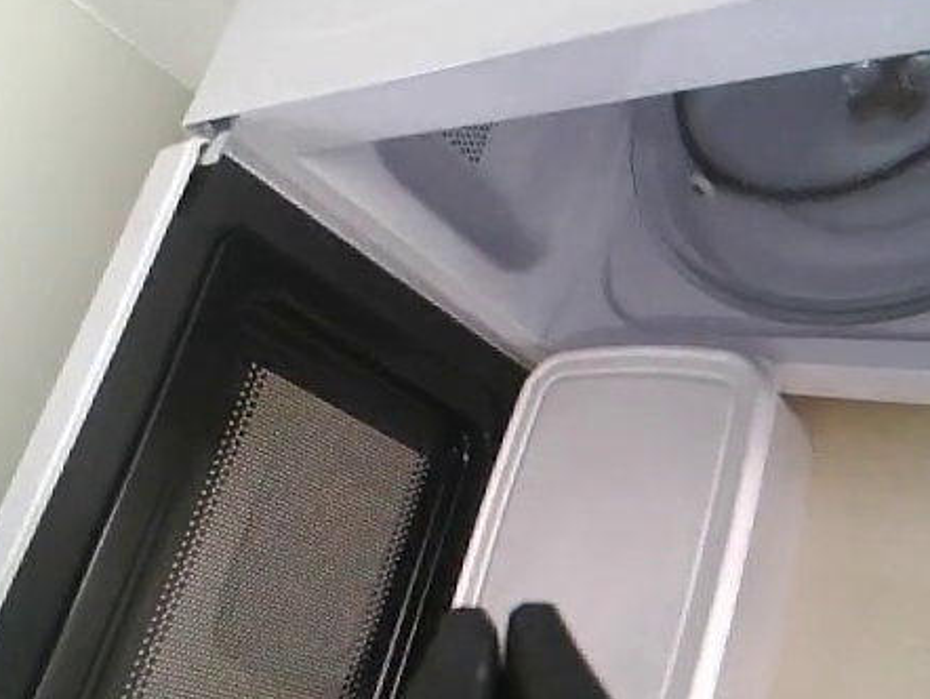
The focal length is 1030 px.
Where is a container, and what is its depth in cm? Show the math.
Location: (625, 531)
Endpoints: (480, 510), (784, 595)
Size in the image = √((784 - 480)² + (595 - 510)²) = 316 px
Physical size ≈ 14.5 cm
Depth = focal length · physical size / size in the image = 1030 · 14.5 / 316 = 47.3 cm
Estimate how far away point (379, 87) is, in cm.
32.2
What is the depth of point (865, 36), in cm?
22.8
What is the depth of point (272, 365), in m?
0.430
